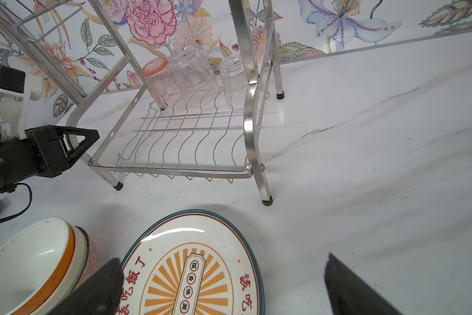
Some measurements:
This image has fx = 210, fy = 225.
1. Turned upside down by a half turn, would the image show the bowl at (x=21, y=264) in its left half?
no
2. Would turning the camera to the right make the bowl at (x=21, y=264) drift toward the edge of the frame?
yes
